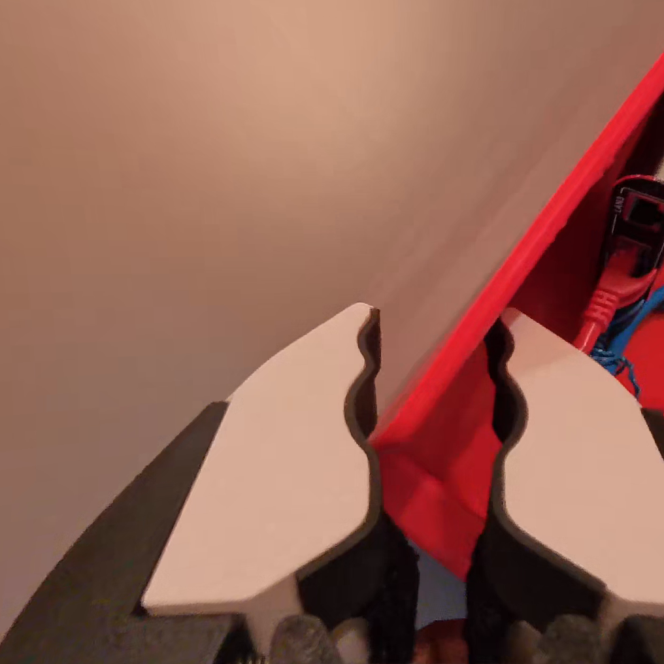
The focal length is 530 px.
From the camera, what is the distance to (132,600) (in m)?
0.068

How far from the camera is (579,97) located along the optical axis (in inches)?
8.35

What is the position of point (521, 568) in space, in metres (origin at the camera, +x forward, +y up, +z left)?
(0.066, -0.032, -0.026)

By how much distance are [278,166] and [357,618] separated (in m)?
0.159

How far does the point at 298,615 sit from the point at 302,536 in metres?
0.012

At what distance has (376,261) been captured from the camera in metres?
0.196

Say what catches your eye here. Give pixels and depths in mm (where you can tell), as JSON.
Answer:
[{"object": "port", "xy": [648, 215], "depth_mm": 131}, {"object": "red ethernet cord", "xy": [611, 290]}]

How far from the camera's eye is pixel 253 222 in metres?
0.194

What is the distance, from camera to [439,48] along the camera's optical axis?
20.9cm

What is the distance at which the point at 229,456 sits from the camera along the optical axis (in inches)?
3.43

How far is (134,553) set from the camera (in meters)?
0.074

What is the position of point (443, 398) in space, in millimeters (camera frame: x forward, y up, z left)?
(184, -24, -42)

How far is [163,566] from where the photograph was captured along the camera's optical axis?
2.82 inches
